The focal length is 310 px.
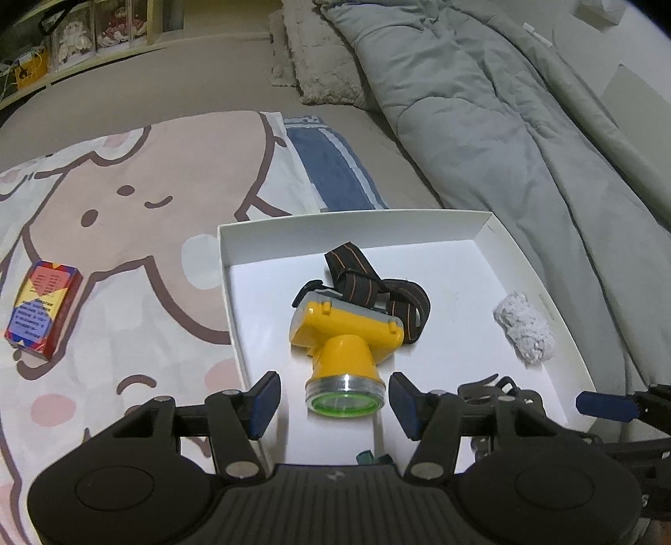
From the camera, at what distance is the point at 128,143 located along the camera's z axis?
0.314 m

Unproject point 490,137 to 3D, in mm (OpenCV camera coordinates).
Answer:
(212, -235, 350)

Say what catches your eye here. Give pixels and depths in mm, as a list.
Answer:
- blue folded cloth [335,167]: 365 mm
- yellow headlamp [344,335]: 202 mm
- white shallow box [519,258]: 320 mm
- grey duvet [503,125]: 364 mm
- cartoon-print blanket [125,209]: 275 mm

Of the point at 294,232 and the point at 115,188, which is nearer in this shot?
the point at 294,232

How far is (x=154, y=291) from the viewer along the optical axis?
0.795ft

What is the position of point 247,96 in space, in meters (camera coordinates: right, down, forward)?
(-0.167, -0.397, 0.476)

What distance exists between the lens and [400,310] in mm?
231

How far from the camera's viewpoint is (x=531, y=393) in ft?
0.713

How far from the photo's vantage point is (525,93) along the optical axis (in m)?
0.366

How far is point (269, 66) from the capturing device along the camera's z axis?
55.9 cm

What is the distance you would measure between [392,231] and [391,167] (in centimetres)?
18.5

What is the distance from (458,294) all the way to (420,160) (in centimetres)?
23.0

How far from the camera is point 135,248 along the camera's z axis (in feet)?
0.845

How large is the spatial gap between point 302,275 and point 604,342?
327mm

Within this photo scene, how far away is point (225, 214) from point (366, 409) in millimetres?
231

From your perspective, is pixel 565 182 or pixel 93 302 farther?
pixel 565 182

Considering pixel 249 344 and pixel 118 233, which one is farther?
pixel 118 233

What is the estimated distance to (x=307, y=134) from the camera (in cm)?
39.5
